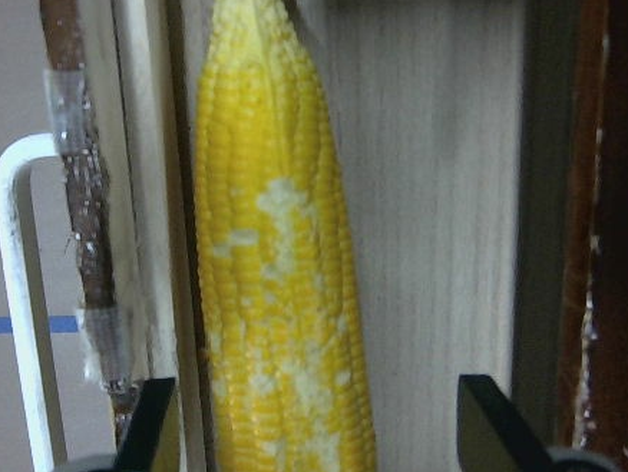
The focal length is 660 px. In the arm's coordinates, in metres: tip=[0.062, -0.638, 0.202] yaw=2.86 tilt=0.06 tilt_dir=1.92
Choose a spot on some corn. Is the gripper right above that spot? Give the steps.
Corn: pixel (277, 270)
Where the gripper would land: (302, 346)
Error right in the image ≈ -0.007 m
Error up in the image ≈ 0.023 m
Image right, in the arm's axes = (cos(yaw), sin(yaw)) = (cos(2.86), sin(2.86)) = (-0.961, 0.278)
Image up, in the arm's axes = (-sin(yaw), cos(yaw)) = (-0.278, -0.961)
Move = error right · image right + error up · image up = -0.007 · (-0.961, 0.278) + 0.023 · (-0.278, -0.961) = (0.000, -0.024) m
Goal = tip + move = (0.062, -0.638) + (0.000, -0.024) = (0.062, -0.662) m
Length of the move = √(0.000² + (-0.024)²) = 0.024 m
Lined up (within 0.02 m)? 0.024 ≥ 0.02, so no
